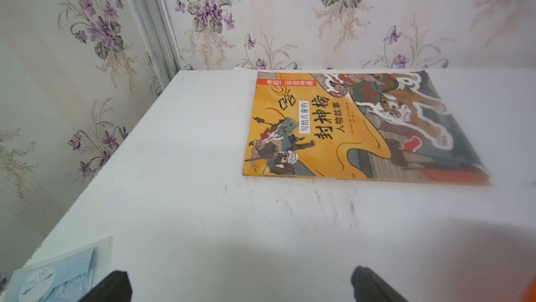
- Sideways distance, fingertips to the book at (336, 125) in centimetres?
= 11.4 to the right
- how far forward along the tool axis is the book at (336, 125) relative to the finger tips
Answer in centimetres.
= 19.9
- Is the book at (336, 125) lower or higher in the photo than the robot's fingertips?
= higher
